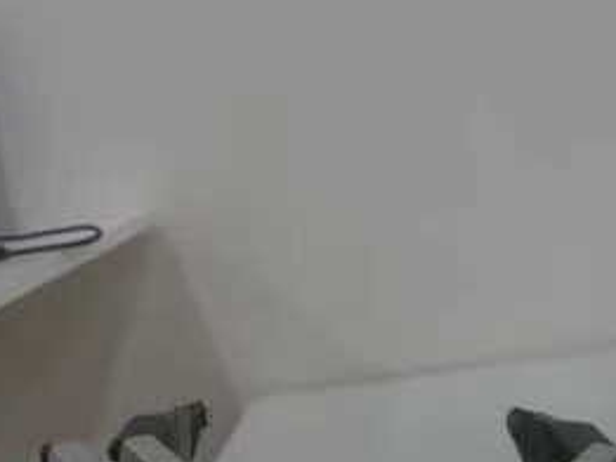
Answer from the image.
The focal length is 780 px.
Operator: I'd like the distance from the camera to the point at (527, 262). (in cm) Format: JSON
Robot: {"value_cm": 72.2}
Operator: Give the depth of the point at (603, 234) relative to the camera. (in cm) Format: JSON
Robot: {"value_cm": 70.4}
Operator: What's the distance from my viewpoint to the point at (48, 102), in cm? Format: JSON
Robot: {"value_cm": 78.6}
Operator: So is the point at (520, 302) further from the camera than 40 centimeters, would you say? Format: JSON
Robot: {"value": true}
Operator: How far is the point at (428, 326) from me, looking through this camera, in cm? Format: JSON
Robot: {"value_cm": 75.1}
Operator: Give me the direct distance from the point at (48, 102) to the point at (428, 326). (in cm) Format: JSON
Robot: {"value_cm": 43.9}
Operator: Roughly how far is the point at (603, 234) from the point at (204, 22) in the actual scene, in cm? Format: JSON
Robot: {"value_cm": 42.2}
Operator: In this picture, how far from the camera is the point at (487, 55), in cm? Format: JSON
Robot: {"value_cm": 69.6}
